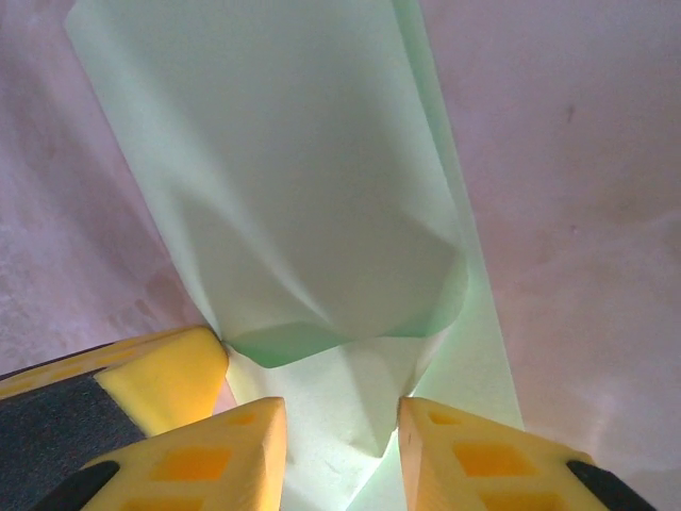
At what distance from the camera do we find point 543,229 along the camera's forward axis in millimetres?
65

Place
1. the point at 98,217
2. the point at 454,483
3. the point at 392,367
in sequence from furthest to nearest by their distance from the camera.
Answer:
the point at 98,217, the point at 392,367, the point at 454,483

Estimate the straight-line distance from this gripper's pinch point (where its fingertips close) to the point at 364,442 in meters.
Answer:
0.024

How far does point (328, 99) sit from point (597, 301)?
0.191 ft

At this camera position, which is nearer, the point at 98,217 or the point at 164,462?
the point at 164,462

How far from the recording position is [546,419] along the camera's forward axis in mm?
78

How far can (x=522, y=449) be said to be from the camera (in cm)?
6.7

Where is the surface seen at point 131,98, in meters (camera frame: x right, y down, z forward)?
(-0.059, -0.045, 0.117)

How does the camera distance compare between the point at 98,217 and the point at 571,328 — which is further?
the point at 98,217

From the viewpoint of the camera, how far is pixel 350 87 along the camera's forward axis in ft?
0.248

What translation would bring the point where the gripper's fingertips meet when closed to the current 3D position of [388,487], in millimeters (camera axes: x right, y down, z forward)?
(13, 27, 21)

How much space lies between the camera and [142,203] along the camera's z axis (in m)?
0.135

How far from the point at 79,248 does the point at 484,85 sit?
18.1cm

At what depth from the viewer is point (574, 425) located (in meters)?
0.075

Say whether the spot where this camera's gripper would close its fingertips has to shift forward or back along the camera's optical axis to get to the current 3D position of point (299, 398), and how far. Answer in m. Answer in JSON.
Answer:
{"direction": "forward", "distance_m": 0.029}

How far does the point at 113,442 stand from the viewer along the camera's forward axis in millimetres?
100

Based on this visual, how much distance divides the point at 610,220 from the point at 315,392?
0.278 ft

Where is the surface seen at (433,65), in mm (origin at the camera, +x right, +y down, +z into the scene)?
(15, -31, 66)

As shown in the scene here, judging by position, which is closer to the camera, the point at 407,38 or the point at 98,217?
the point at 407,38

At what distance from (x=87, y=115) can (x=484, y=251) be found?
132mm

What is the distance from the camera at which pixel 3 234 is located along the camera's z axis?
0.243 metres

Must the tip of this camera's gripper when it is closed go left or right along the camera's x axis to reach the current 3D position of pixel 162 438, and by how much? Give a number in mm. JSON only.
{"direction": "left", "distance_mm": 31}

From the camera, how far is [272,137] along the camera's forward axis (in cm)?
9.1

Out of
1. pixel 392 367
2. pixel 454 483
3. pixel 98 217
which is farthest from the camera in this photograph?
pixel 98 217

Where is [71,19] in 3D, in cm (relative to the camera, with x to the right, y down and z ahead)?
(-7.7, -6.9, 11.9)

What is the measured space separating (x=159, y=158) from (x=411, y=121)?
0.264 ft

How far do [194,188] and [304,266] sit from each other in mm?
41
